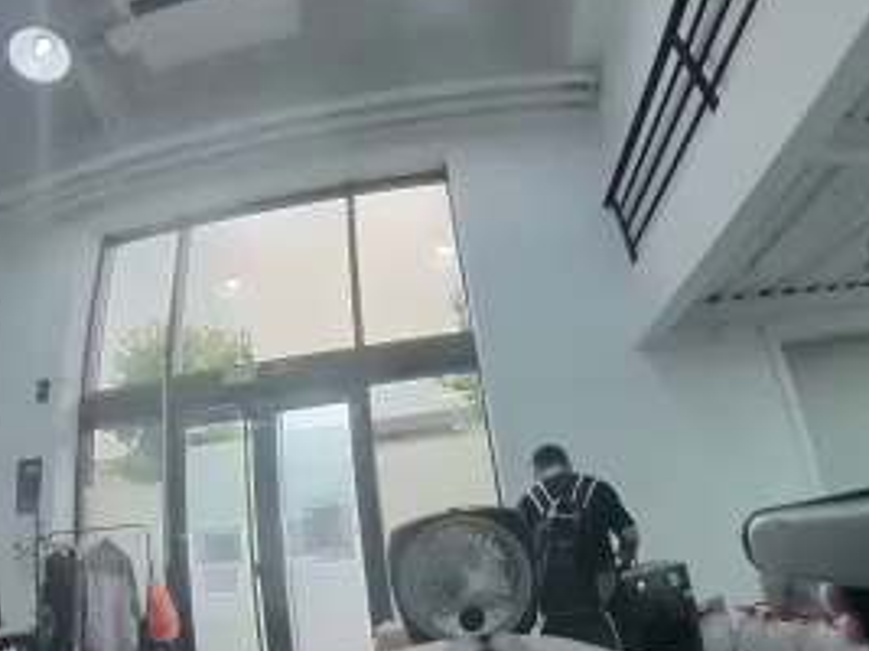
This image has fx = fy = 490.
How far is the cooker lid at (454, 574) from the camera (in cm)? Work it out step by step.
True size ≈ 25.8 cm
Opposite edges: (388, 574), (535, 574)
Size in pixels = 535 − 388 = 147 px
Depth = focal length × true size / size in pixels = 490 × 25.8 / 147 = 86.0 cm
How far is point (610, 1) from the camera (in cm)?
319.4
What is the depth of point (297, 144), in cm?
395.0
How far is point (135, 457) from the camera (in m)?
3.530
